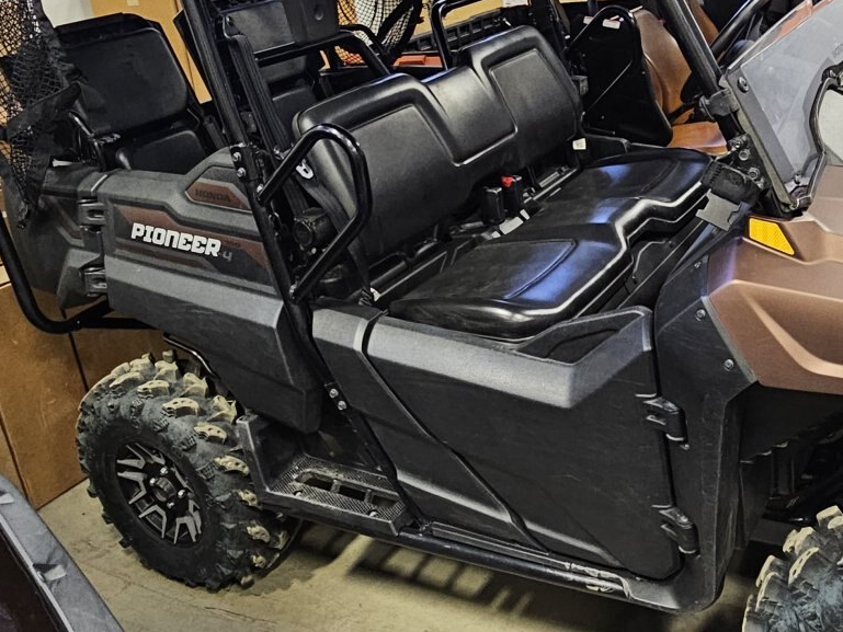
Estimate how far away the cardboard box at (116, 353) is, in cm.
321.3
